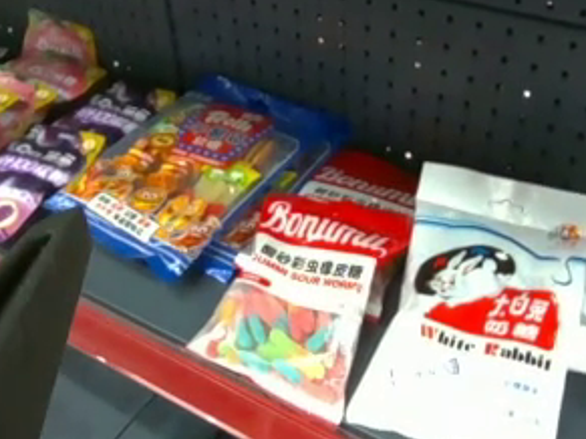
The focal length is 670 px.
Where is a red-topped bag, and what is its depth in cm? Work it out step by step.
Position in the image: (280, 333)
Opposite edges: (237, 261), (363, 316)
Apparent size = √((363 - 237)² + (316 - 261)²) = 137 px
True size ≈ 10.7 cm
Depth = focal length · true size / apparent size = 670 · 10.7 / 137 = 52.3 cm
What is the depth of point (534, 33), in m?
0.525
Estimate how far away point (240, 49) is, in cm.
68.5
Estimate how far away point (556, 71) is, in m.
0.535
